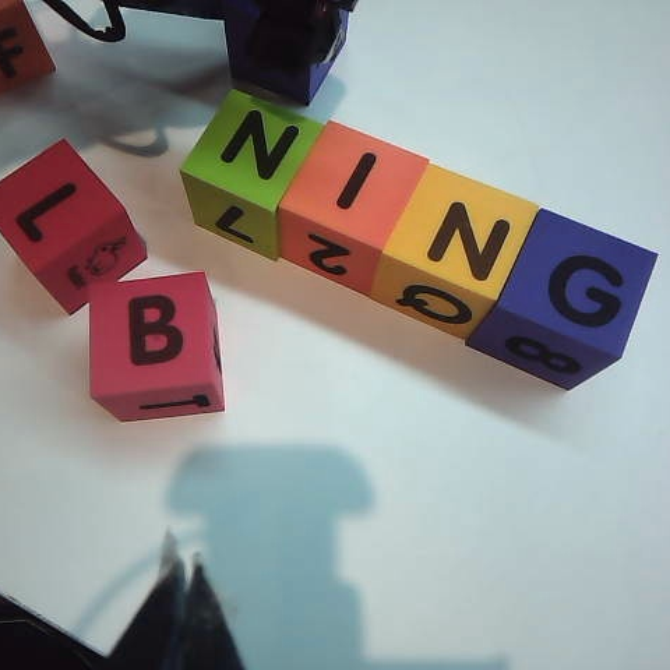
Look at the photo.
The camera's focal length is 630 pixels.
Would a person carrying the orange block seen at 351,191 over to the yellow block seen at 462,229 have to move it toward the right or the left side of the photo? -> right
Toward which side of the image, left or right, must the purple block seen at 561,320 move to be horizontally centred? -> left
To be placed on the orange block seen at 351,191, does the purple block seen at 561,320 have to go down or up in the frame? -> up
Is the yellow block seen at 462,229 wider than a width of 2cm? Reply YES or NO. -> YES
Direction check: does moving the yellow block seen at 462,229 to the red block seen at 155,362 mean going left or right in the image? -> left
